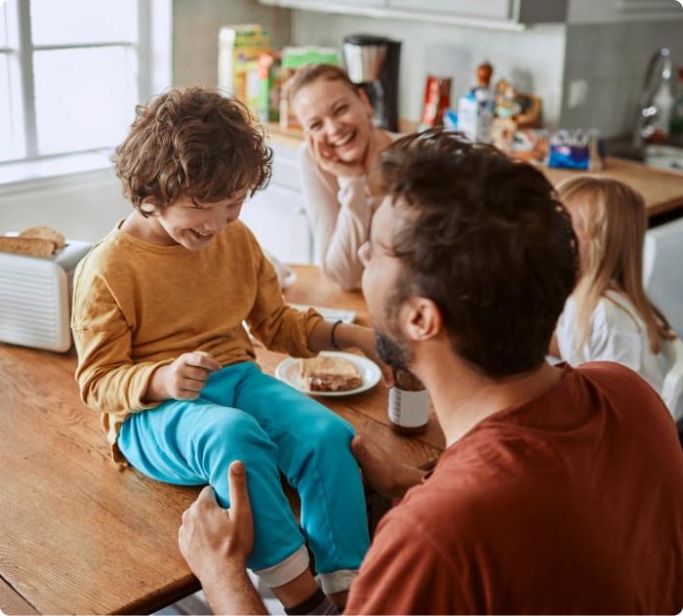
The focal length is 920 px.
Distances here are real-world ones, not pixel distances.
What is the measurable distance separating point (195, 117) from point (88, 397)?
0.47 m

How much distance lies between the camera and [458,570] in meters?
0.91

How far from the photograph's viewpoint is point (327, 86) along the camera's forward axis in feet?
7.93

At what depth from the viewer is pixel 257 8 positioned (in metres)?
4.03

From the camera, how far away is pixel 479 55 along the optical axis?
3533 millimetres

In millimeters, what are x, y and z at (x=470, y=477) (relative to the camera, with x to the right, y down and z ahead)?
(134, 176, 955)

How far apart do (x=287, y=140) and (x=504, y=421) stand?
263 cm

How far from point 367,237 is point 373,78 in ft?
4.37

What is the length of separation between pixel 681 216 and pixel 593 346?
1166 mm

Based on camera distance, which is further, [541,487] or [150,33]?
[150,33]

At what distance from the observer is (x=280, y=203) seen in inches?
142

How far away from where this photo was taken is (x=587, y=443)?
1.02 metres

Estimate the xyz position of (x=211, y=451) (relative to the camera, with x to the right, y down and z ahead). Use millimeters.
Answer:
(-189, 208, 1333)

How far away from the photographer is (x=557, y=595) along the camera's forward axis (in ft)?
3.12

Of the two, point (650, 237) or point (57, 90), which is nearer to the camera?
point (650, 237)

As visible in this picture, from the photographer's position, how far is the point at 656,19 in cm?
346

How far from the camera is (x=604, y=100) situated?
356 centimetres

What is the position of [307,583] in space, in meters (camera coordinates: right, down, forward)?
(-0.05, 0.39, 1.30)

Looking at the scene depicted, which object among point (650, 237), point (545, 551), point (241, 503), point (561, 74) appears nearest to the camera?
point (545, 551)

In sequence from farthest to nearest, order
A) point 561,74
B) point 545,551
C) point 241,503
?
1. point 561,74
2. point 241,503
3. point 545,551

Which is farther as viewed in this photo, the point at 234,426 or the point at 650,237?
the point at 650,237

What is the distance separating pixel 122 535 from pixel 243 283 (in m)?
0.51

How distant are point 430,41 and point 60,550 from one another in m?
2.91
